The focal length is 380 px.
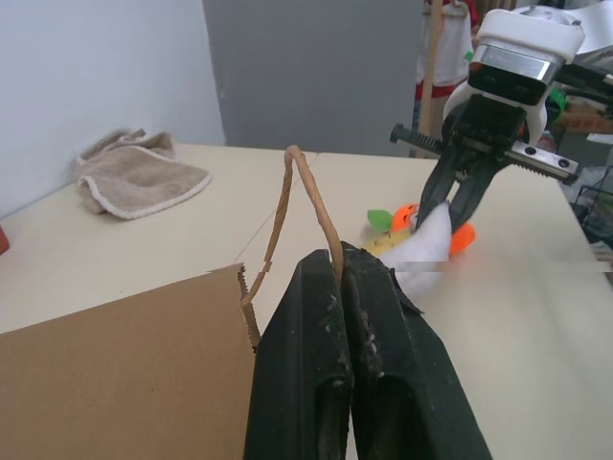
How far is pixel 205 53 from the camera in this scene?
874mm

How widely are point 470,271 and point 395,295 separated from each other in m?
0.349

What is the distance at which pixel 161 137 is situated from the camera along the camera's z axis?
2.249ft

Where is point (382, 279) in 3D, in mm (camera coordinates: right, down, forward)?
(15, 9, 73)

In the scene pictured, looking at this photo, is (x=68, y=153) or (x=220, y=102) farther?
(x=220, y=102)

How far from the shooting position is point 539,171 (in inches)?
9.02

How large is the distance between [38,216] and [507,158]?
0.601 m

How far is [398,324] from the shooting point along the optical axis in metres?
0.063

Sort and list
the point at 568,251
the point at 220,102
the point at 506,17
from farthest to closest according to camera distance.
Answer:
the point at 220,102
the point at 568,251
the point at 506,17

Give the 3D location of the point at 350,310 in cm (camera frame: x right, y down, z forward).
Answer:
(0.8, 1.4, 6.8)

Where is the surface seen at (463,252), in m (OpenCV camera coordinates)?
(0.170, 0.023, 0.410)

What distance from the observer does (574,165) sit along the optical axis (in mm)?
221

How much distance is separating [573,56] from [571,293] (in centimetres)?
25.5

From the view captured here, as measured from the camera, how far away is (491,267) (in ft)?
1.270

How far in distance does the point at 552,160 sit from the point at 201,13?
33.56 inches

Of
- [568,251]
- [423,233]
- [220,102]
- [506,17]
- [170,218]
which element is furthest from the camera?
[220,102]

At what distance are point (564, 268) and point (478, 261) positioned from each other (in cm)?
8.3

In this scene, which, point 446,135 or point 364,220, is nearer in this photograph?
point 446,135

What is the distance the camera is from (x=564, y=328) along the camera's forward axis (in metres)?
0.317

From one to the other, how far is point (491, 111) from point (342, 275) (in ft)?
0.623

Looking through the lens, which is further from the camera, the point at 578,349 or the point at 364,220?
the point at 364,220

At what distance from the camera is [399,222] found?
40.4 centimetres

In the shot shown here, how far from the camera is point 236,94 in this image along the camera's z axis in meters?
0.939
